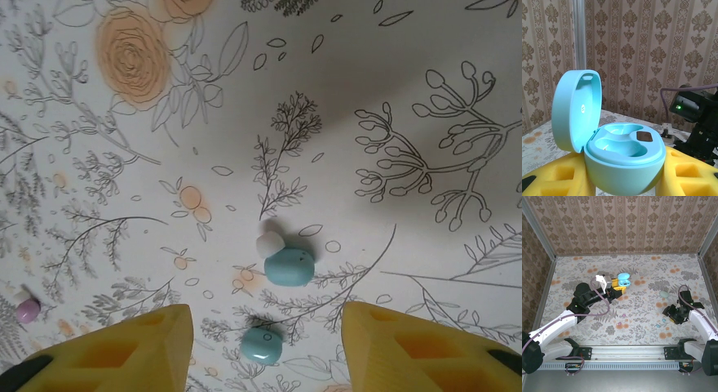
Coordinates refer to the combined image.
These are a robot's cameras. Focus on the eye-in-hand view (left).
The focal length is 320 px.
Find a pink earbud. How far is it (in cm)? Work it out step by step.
Position in the image: (27, 309)
Endpoints: (27, 292), (28, 323)
Span in pixels = √((28 − 27)² + (323 − 292)²) = 31 px
Actual span ≈ 2.4 cm
Depth = focal length × actual span ÷ span in pixels = 320 × 2.4 ÷ 31 = 24.8 cm
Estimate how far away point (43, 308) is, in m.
0.262
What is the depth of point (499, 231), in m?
0.104
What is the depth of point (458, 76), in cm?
9.2
